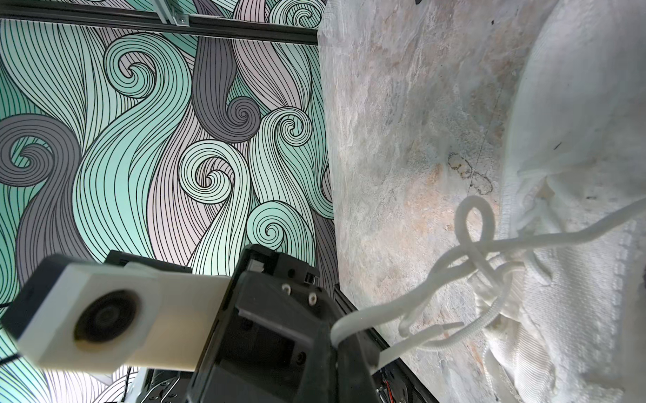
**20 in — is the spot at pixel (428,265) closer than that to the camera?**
yes

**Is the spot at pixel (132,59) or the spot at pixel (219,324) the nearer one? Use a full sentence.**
Of the two, the spot at pixel (132,59) and the spot at pixel (219,324), the one nearest the camera is the spot at pixel (219,324).

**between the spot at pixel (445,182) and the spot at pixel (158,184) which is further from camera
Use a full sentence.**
Given the spot at pixel (445,182) and the spot at pixel (158,184), the farther one from the lens is the spot at pixel (158,184).

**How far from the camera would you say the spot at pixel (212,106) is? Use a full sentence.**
From the viewpoint of this photo, the spot at pixel (212,106) is 26.8 in away.

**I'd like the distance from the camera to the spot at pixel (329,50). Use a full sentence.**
The camera is separated from the spot at pixel (329,50) by 23.1 in.

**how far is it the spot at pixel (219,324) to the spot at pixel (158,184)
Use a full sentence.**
The distance of the spot at pixel (219,324) from the spot at pixel (158,184) is about 25.4 in.

